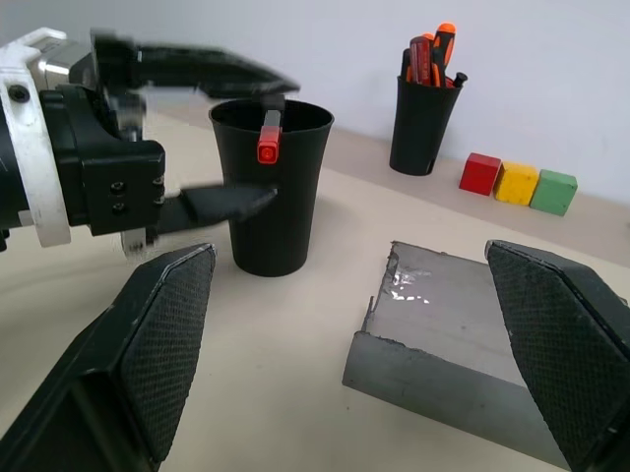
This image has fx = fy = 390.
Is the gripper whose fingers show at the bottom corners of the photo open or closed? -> It is open, with a wide gap between its two fingers.
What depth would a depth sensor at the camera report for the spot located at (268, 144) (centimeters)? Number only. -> 16.4
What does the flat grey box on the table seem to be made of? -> Cardboard, possibly painted or taped grey
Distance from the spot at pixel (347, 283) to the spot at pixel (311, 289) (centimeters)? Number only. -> 2.9
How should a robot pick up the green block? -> Grip it gently by two opposite sides
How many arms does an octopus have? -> An octopus has eight arms.
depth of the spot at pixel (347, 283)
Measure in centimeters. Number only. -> 29.2
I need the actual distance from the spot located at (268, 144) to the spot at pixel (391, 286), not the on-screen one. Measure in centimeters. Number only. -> 16.0
